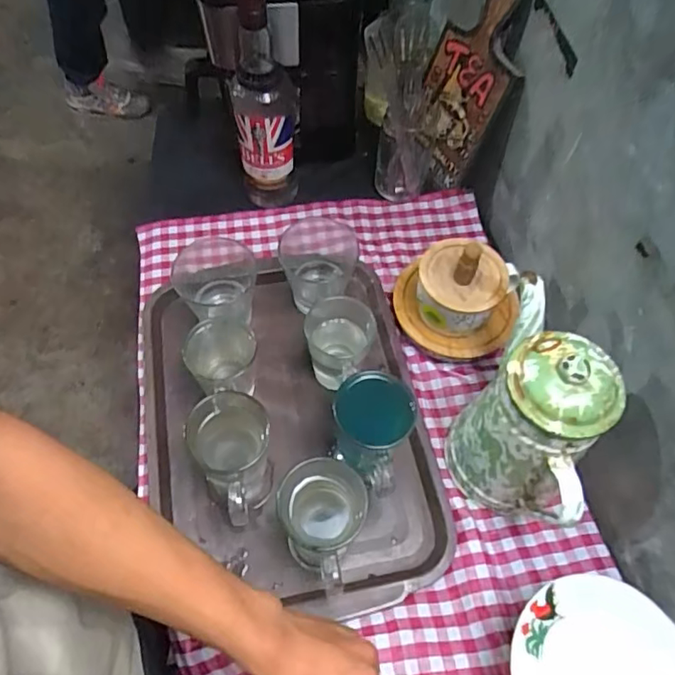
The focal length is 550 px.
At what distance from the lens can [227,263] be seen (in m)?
0.72

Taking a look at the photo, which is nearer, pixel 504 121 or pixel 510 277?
pixel 510 277

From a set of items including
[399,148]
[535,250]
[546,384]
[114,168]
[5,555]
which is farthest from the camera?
[114,168]

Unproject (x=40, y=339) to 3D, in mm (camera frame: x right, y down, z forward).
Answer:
(-746, 6, 1379)

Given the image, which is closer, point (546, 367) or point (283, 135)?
point (546, 367)

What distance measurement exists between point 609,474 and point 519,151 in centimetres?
41.1

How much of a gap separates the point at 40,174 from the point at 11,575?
1.50 metres

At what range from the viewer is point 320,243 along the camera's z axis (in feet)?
2.44

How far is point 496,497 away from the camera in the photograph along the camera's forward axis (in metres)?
0.56

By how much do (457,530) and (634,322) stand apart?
270mm

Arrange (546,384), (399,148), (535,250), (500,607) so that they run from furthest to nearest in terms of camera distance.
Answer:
(399,148)
(535,250)
(500,607)
(546,384)

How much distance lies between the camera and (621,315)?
0.53 m

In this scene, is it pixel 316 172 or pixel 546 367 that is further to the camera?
pixel 316 172

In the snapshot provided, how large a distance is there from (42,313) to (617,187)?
4.408 feet

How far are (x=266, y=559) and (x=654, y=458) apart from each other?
0.39 meters

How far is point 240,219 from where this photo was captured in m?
0.76

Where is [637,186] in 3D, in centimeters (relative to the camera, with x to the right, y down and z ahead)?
(26.7, -13.4, 48.7)

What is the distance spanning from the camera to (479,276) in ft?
2.01

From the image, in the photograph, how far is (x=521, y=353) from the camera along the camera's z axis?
0.47m

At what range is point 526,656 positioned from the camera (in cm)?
43.2

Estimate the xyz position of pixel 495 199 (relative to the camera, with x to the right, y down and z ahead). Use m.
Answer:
(0.222, -0.194, 0.770)

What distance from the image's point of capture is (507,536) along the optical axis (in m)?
0.57

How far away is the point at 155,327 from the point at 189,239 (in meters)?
0.14
